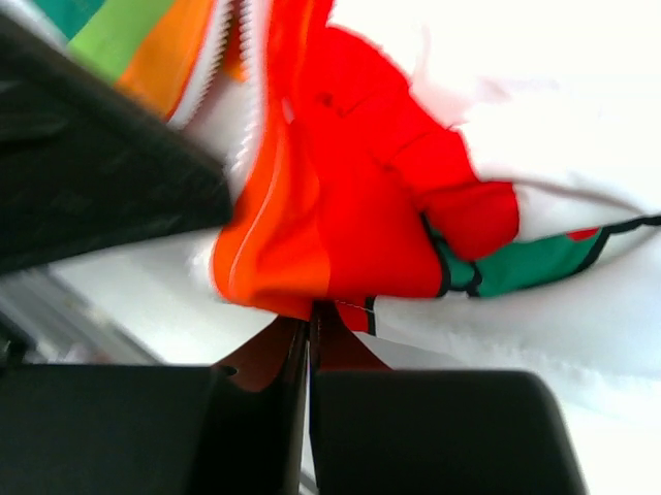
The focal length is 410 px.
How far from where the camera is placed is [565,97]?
0.121 m

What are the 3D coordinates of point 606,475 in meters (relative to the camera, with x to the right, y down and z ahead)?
(0.099, 0.080, 0.144)

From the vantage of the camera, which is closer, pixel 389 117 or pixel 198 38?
pixel 389 117

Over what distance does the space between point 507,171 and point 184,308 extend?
0.163m

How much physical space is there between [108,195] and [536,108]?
0.394ft

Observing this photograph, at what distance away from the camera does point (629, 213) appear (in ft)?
0.382

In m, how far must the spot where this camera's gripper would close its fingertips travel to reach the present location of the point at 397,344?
0.042

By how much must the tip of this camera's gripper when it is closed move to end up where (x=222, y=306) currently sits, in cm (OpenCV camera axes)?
(-4.6, 0.9, 4.7)

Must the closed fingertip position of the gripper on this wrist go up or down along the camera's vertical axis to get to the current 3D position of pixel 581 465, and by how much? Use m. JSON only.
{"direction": "down", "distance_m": 0.061}

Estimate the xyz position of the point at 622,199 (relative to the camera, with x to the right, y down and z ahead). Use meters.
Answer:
(0.083, -0.015, 0.114)

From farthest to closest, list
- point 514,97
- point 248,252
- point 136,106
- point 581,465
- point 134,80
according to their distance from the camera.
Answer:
point 134,80 > point 581,465 > point 514,97 > point 248,252 > point 136,106

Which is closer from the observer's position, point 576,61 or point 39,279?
point 576,61

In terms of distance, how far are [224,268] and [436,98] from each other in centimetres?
8.5

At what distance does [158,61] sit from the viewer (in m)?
0.172

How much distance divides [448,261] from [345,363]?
0.236 feet

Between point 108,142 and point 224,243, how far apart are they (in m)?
0.035

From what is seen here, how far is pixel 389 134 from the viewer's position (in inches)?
4.96

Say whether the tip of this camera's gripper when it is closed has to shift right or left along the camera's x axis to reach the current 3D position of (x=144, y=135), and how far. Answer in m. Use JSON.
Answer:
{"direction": "left", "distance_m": 0.029}

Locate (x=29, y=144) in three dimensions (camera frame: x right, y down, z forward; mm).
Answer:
(-52, -19, 69)

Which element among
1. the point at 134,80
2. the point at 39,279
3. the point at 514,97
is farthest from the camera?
the point at 39,279

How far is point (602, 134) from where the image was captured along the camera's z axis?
0.380 feet

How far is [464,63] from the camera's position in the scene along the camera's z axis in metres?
0.126

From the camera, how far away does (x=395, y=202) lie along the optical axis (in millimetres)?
127

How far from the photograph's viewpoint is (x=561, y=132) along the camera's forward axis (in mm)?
119

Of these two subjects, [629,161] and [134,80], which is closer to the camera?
[629,161]

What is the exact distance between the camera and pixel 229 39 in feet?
0.542

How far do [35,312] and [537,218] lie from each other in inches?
11.40
